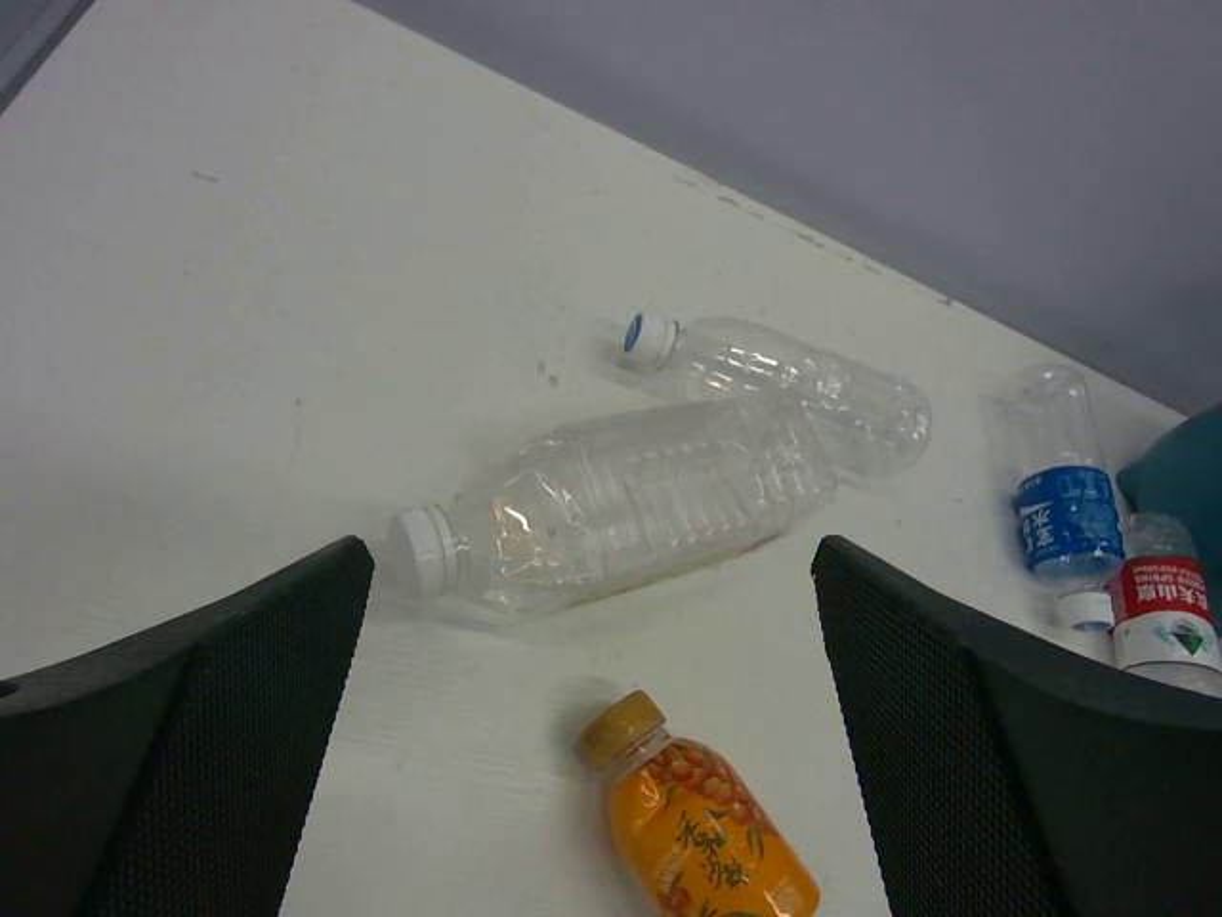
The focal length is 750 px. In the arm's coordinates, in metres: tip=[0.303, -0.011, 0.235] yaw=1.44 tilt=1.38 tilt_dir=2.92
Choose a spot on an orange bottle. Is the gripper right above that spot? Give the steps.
Orange bottle: pixel (697, 839)
Going straight down, the gripper lands at: (385, 753)
Error right in the image ≈ 0.123 m
Error up in the image ≈ -0.034 m
Image right, in the arm's axes = (cos(yaw), sin(yaw)) = (cos(1.44), sin(1.44)) = (0.130, 0.991)
Image up, in the arm's axes = (-sin(yaw), cos(yaw)) = (-0.991, 0.130)
Move = error right × image right + error up × image up = 0.123 × (0.130, 0.991) + (-0.034) × (-0.991, 0.130) = (0.050, 0.117) m
Target = tip + move = (0.303, -0.011) + (0.050, 0.117) = (0.353, 0.106) m
Length of the move = √(0.050² + 0.117²) = 0.127 m
Lined up (within 0.02 m)? 0.127 ≥ 0.02, so no
